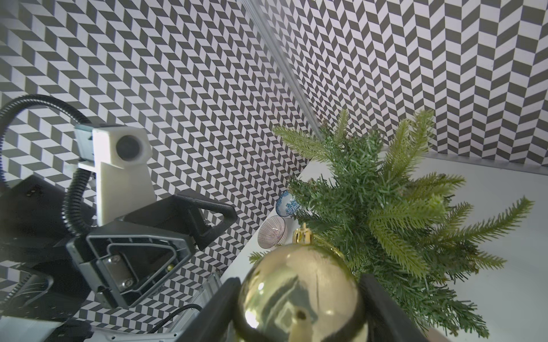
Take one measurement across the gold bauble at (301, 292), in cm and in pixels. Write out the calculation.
Real size ≈ 4.6 cm
Edge pixels: (240, 292), (359, 292)
Size in the image = 359 − 240 = 119 px
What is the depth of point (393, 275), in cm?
22.1
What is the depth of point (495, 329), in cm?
31.3
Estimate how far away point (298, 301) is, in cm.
6.6
